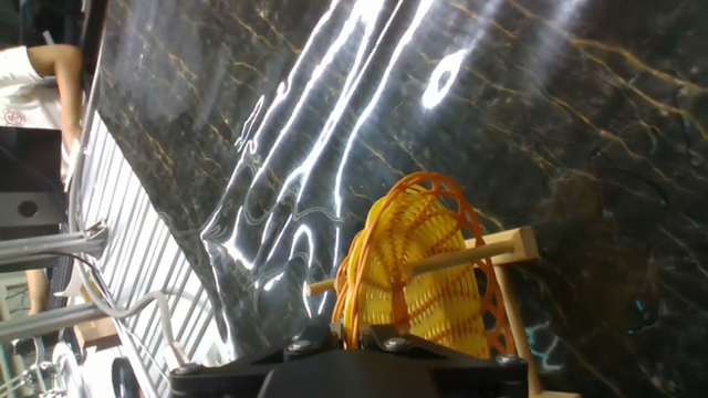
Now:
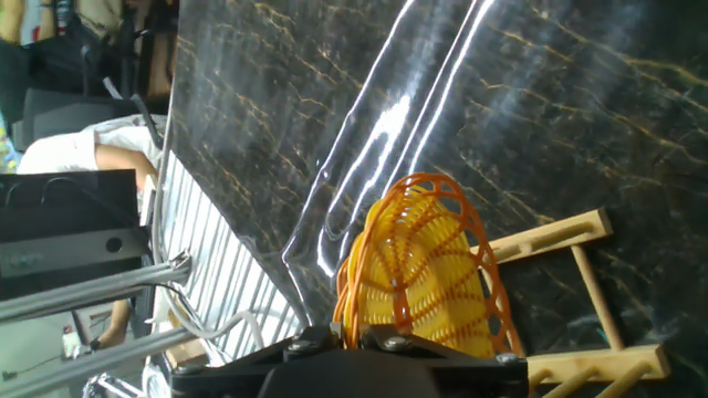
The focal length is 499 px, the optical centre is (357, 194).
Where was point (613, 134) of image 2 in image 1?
[551, 121]
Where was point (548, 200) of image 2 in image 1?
[477, 189]
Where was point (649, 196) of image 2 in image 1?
[582, 192]
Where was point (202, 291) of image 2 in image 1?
[116, 266]
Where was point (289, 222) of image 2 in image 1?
[211, 197]
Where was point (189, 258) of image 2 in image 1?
[105, 229]
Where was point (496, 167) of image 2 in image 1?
[428, 150]
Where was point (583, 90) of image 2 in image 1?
[525, 70]
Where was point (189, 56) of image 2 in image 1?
[122, 9]
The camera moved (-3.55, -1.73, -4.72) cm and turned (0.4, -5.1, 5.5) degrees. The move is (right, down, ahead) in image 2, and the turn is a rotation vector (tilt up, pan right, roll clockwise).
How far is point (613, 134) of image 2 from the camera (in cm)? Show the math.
In image 1: (551, 121)
Lens distortion: small
Without the rotation = (551, 121) rotated by (-0.4, 5.1, -5.5) degrees = (596, 101)
Disparity in y = 101 - 134 = -33 px
Pixels from centre = 101 - 194 = -93 px
Depth = (focal length · move down - pixels from centre · move ahead) / disparity = (499 · (-1.73) - (-93) · (-4.72)) / (-33) = (-863.27 - 438.96) / (-33) = -1302.23 / (-33) = 39.5 cm
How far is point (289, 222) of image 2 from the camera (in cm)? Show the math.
In image 1: (211, 197)
Lens distortion: small
Without the rotation = (211, 197) rotated by (-0.4, 5.1, -5.5) degrees = (259, 212)
Disparity in x = 259 - 289 = -30 px
Pixels from centre = 259 - 357 = -98 px
Depth = (focal length · move right - pixels from centre · move ahead) / disparity = (499 · (-3.55) - (-98) · (-4.72)) / (-30) = (-1771.45 - 462.56) / (-30) = -2234.01 / (-30) = 74.5 cm
